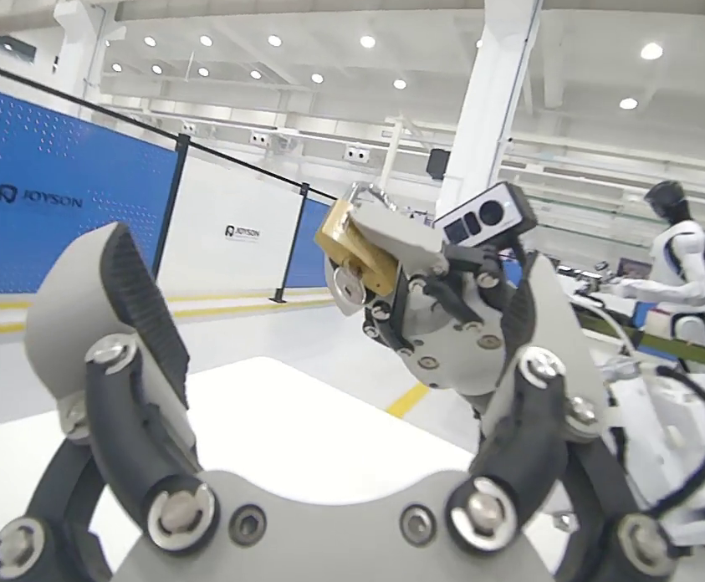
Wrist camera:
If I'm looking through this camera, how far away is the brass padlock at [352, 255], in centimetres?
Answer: about 18.9 centimetres
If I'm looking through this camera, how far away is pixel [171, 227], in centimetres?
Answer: about 254.2 centimetres
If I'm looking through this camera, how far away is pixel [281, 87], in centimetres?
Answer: about 900.5 centimetres
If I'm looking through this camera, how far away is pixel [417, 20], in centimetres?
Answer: about 725.0 centimetres
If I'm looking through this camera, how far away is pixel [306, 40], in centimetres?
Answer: about 867.7 centimetres
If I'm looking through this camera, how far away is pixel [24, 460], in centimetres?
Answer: about 36.3 centimetres
